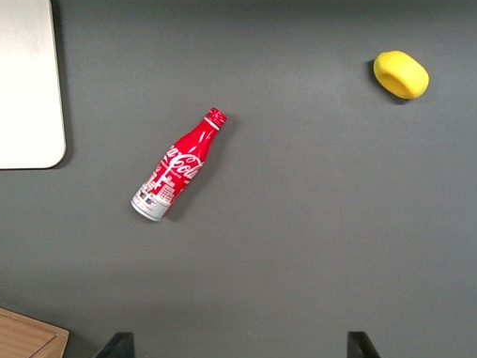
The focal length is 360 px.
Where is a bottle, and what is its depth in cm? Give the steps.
Location: (185, 157)
Opposite edges: (143, 214), (220, 111)
Size in pixels = √((220 − 143)² + (214 − 111)²) = 129 px
Actual size ≈ 18.8 cm
Distance from the camera = focal length × actual size ÷ size in pixels = 360 × 18.8 ÷ 129 = 52.5 cm
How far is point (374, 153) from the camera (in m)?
0.574
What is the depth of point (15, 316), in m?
0.586
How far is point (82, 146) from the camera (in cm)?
55.9
